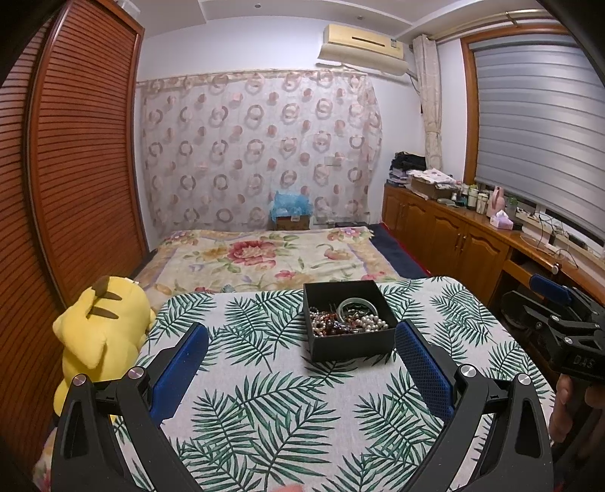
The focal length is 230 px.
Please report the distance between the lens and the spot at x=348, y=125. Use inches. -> Roughly 75.9in.
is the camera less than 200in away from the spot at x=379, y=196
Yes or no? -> yes
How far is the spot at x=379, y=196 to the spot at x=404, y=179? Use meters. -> They're about 0.364m apart.
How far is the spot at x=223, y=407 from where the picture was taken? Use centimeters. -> I'd estimate 24.0cm.
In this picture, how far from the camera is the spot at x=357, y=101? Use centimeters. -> 183.0cm from the camera.
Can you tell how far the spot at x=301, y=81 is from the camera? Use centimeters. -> Around 168.7cm.
